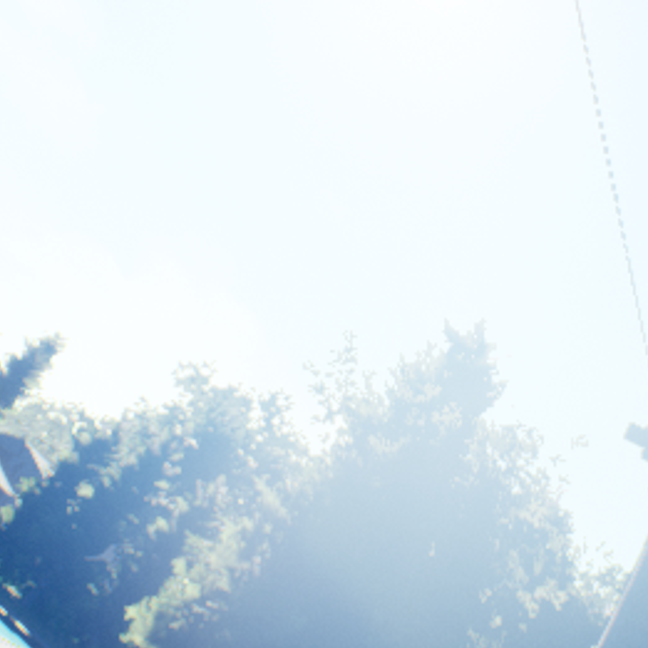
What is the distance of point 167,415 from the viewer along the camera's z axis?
2941 inches

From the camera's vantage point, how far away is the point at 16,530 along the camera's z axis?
56.3m

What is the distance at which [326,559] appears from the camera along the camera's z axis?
1548 inches

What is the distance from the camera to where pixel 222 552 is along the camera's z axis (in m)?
37.8

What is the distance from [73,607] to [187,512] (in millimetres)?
8080

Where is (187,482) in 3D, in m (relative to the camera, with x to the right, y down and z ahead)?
(-11.18, 13.98, 76.80)

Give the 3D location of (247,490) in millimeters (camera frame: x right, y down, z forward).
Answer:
(-6039, 15004, 77383)

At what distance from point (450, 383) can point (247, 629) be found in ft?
50.1

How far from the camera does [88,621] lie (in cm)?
5270

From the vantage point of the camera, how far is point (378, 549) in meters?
39.1

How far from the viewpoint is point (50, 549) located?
5388cm

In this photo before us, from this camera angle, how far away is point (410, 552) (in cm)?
3402

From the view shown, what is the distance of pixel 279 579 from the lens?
3975 cm

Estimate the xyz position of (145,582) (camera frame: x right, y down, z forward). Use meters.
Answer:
(-9.88, 15.22, 52.16)

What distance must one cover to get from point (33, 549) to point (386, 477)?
92.9ft
